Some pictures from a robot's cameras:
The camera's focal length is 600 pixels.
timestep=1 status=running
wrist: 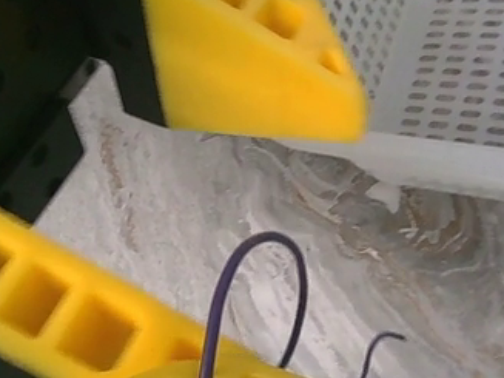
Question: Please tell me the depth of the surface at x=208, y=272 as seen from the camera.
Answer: approx. 37.0 centimeters

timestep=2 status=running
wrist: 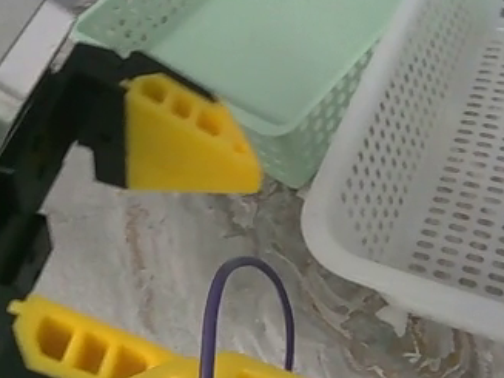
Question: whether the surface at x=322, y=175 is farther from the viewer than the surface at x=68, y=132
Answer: yes

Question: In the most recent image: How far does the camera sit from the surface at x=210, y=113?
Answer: approx. 23.5 centimeters

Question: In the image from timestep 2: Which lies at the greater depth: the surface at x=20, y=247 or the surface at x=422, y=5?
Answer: the surface at x=422, y=5

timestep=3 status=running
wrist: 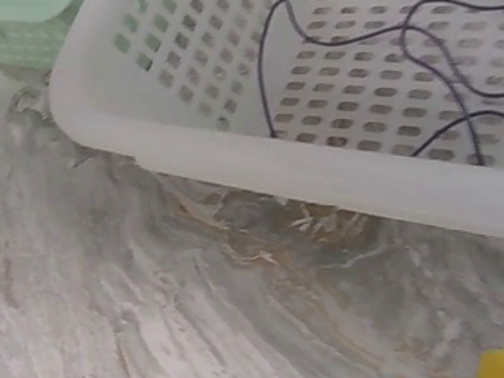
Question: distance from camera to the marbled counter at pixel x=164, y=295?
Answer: approx. 29.8 centimeters

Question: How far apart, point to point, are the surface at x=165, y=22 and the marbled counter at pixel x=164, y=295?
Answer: approx. 13.2 centimeters

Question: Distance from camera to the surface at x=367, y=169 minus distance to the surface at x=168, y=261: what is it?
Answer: approx. -14.2 centimeters

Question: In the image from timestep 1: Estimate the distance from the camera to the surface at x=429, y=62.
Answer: approx. 37.6 centimeters

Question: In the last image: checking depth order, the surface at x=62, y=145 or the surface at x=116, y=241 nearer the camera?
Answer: the surface at x=116, y=241

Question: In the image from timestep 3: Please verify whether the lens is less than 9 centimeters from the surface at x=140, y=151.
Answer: no

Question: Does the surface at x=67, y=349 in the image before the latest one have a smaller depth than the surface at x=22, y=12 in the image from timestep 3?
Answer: yes

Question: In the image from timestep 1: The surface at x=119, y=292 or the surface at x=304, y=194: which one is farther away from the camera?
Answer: the surface at x=304, y=194

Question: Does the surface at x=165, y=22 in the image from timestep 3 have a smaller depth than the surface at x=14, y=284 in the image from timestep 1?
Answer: no

